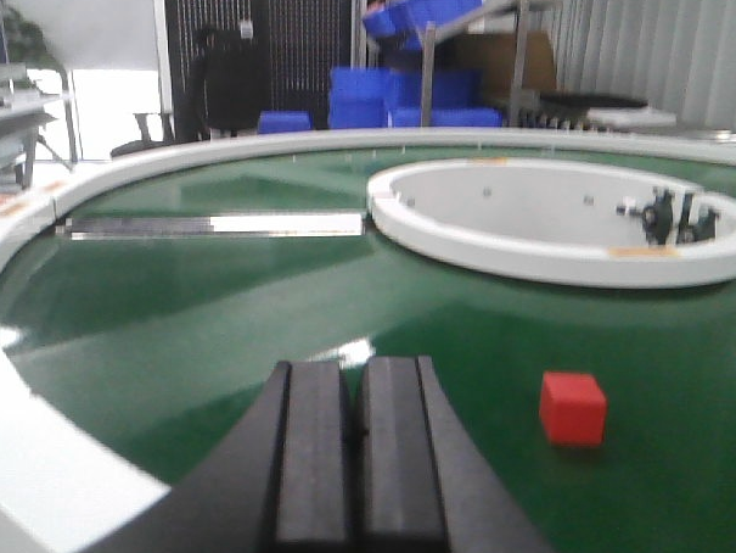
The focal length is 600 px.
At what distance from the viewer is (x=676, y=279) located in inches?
27.51

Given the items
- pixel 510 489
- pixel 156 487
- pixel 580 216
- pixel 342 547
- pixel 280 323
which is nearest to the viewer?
pixel 342 547

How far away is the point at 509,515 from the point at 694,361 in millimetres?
541

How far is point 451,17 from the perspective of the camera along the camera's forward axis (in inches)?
105.41

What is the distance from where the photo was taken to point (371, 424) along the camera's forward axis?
0.333 ft

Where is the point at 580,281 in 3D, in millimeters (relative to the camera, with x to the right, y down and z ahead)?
(244, 6, 700)

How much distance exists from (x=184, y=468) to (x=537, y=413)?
25.8 cm

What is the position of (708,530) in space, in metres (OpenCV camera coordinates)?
(0.195, 0.145, 0.358)

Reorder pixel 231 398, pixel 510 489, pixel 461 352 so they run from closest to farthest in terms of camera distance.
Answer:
1. pixel 510 489
2. pixel 231 398
3. pixel 461 352

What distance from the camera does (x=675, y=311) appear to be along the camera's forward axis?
2.144 ft

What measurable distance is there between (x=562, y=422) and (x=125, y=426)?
30.9 cm

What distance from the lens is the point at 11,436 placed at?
35.8 cm

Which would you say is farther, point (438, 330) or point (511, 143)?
point (511, 143)

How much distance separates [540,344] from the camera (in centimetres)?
57.2

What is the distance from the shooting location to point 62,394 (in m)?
0.474

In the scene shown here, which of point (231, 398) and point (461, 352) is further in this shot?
point (461, 352)

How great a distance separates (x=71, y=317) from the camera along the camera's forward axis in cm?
60.5

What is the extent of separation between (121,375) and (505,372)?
0.324 meters

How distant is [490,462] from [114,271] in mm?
525

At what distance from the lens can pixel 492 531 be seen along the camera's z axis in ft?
0.260

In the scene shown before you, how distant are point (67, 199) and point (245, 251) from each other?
364 mm

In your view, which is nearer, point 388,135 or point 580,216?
point 580,216

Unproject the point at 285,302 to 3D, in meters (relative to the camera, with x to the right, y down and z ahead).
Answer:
(-0.090, 0.028, 0.649)
